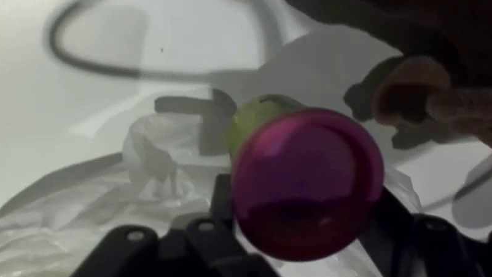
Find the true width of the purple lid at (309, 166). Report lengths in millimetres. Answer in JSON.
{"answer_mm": 49}
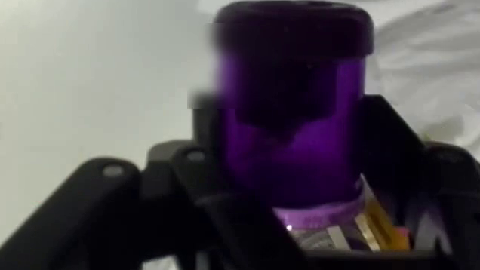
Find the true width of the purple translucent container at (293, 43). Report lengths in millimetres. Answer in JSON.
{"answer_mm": 35}
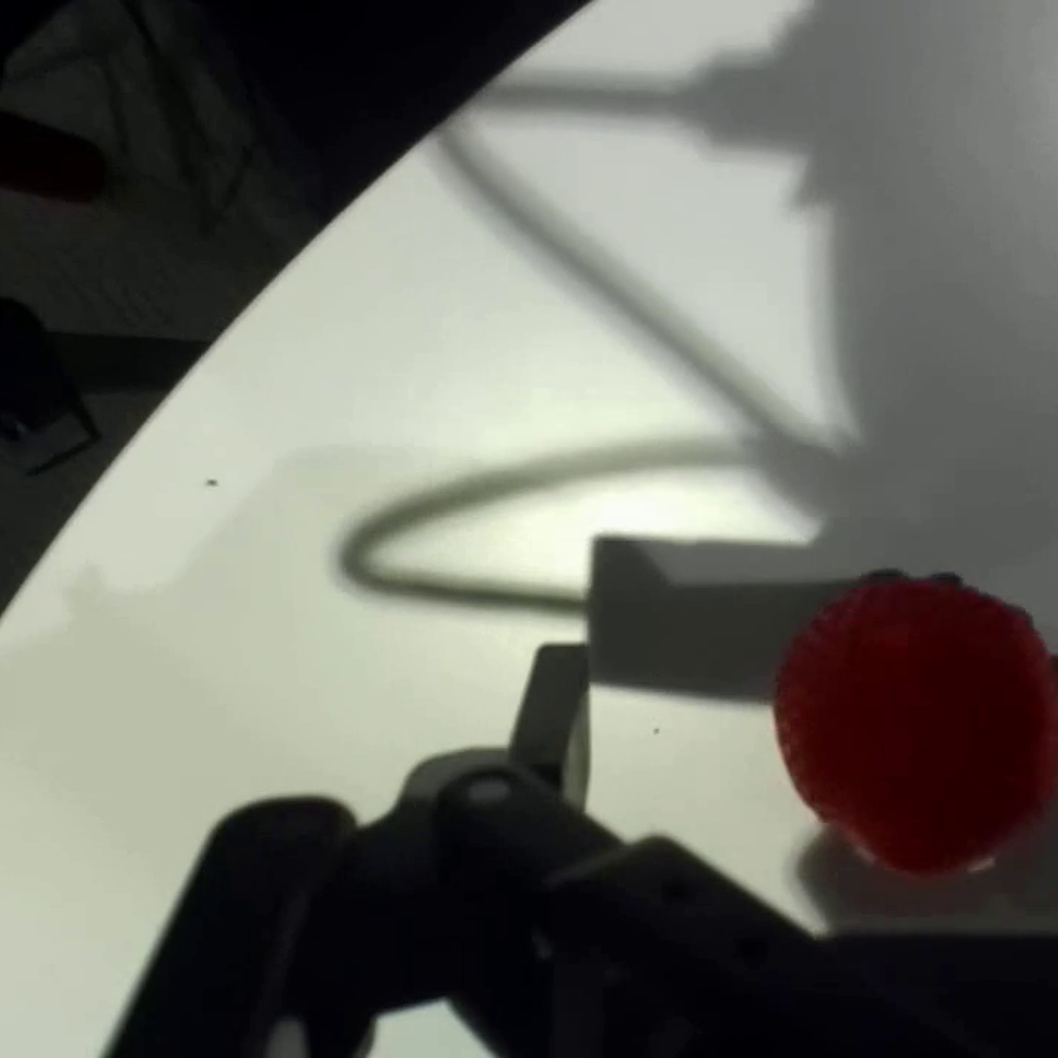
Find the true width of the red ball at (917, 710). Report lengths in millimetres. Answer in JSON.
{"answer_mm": 46}
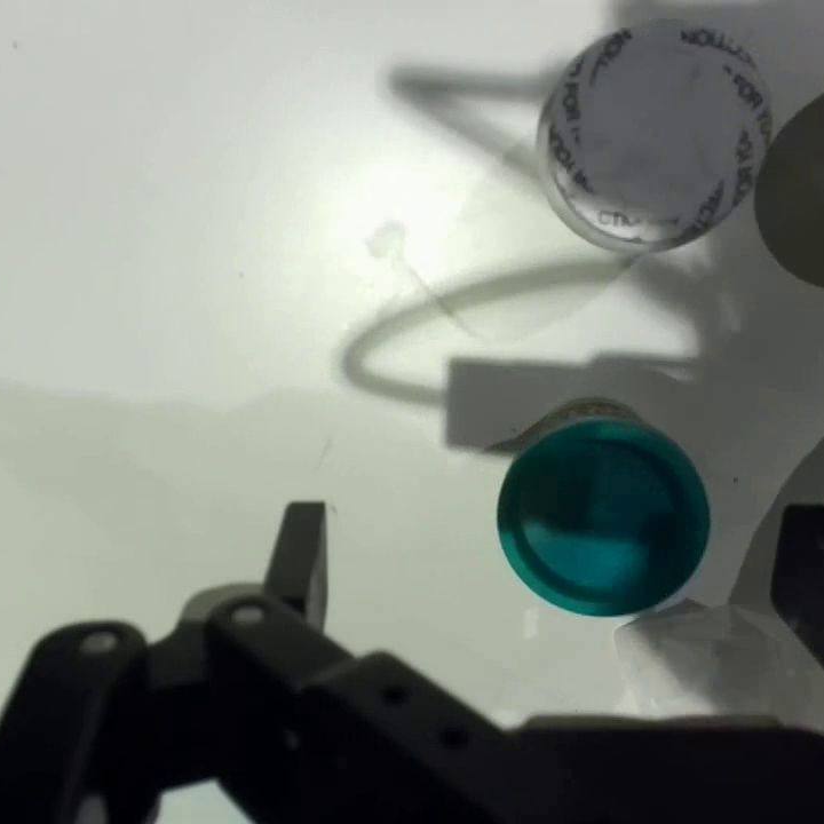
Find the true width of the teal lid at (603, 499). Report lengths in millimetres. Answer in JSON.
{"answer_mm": 51}
